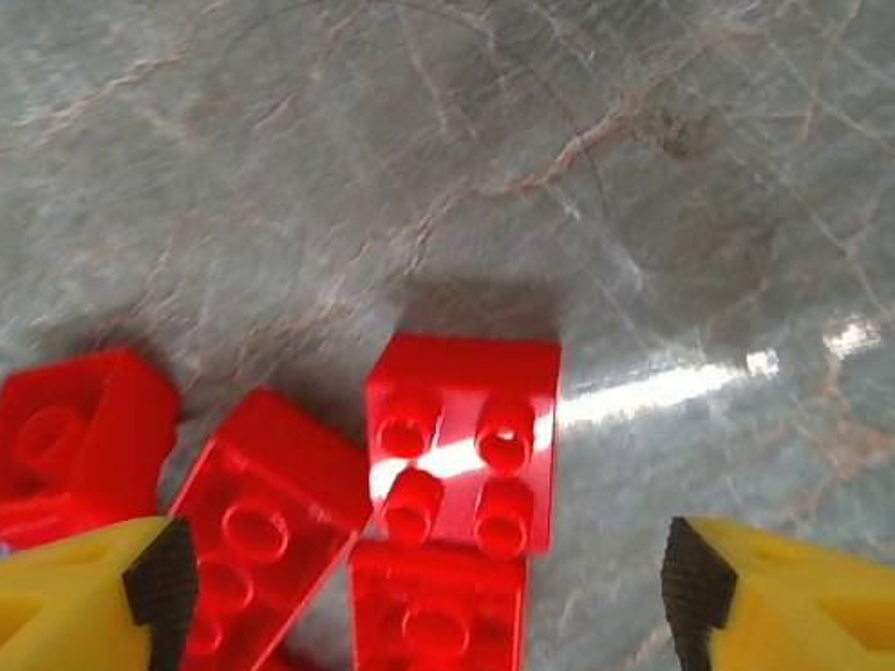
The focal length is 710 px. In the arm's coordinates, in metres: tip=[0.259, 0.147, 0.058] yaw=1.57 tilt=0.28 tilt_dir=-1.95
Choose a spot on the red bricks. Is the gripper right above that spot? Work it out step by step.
Red bricks: at (465, 444)
Spot straight below the gripper: (468, 443)
Offset right in the image ≈ 0.000 m
Offset up in the image ≈ 0.000 m
Image right, in the arm's axes = (cos(yaw), sin(yaw)) = (cos(1.57), sin(1.57)) = (0.001, 1.000)
Image up, in the arm's axes = (-sin(yaw), cos(yaw)) = (-1.000, 0.001)
Move = offset right × image right + offset up × image up = 0.000 × (0.001, 1.000) + 0.000 × (-1.000, 0.001) = (0.000, 0.000) m
New position = tip + move = (0.259, 0.147) + (0.000, 0.000) = (0.259, 0.147) m
Distance to move = √(0.000² + 0.000²) = 0.000 m
Lined up (within 0.02 m)? 0.000 < 0.02, so yes
